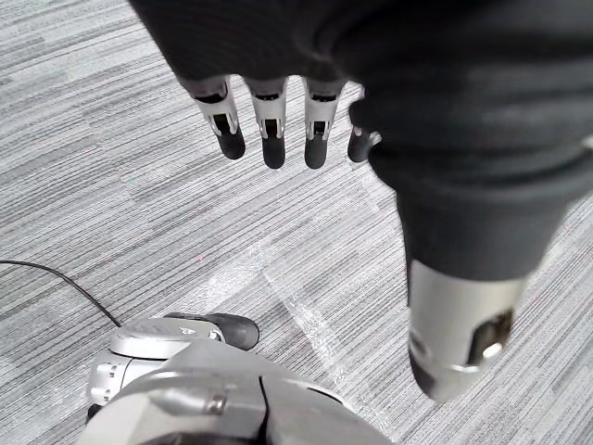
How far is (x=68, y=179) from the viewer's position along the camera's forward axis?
0.522 meters

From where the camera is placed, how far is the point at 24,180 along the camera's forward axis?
20.02 inches

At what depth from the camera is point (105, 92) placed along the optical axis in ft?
1.827

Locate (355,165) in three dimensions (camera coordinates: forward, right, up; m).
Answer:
(0.648, 0.118, 0.152)

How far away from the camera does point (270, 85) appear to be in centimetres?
12.3

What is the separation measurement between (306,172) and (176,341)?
17.66 inches

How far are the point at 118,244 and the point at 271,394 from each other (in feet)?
1.674

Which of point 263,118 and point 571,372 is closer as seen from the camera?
point 263,118

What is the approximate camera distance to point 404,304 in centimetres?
61.0

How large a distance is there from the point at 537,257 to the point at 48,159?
2.338 feet

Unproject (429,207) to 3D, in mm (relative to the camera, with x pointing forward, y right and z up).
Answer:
(62, 28, 5)

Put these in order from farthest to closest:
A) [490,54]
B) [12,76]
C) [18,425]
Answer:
[12,76]
[18,425]
[490,54]

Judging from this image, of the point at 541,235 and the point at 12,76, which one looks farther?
the point at 12,76

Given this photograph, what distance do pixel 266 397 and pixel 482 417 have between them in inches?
26.79

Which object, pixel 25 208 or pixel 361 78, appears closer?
pixel 361 78

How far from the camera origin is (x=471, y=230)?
0.060 metres

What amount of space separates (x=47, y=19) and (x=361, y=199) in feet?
2.449

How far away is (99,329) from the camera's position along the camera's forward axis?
48.7cm

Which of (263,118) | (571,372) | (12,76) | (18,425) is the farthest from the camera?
(571,372)

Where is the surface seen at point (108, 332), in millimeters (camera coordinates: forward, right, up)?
(487, -338, -175)

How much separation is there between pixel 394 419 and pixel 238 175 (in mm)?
582

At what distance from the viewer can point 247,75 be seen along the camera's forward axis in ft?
0.280

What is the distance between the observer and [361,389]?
558 millimetres
